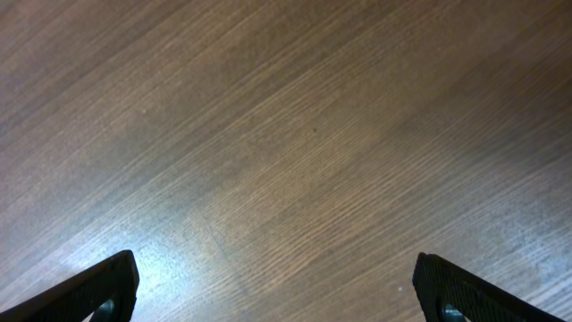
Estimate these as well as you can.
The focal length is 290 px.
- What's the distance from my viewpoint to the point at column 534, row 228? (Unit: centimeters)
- 22.9 cm
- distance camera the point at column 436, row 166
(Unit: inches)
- 9.5 in
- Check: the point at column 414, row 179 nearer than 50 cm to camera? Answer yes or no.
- yes
